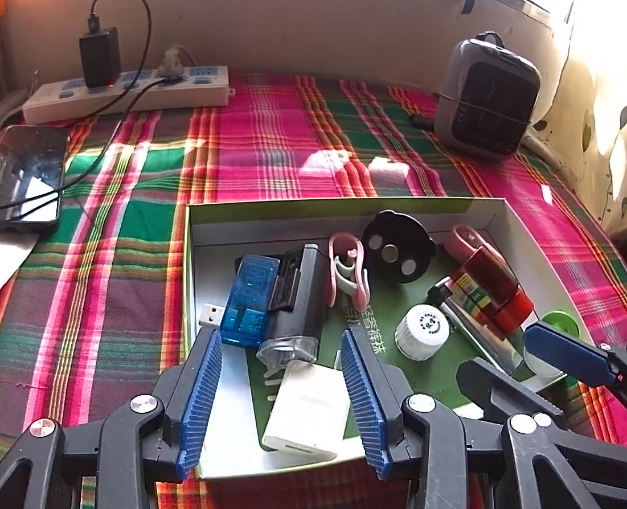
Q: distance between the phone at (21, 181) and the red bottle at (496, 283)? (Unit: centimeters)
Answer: 34.9 cm
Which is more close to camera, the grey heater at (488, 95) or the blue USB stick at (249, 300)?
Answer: the blue USB stick
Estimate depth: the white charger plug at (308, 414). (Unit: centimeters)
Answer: 13.7 cm
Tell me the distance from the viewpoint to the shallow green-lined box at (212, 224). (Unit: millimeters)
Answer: 203 mm
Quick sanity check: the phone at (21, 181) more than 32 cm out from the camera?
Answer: no
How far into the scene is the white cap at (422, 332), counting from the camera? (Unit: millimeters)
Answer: 177 mm
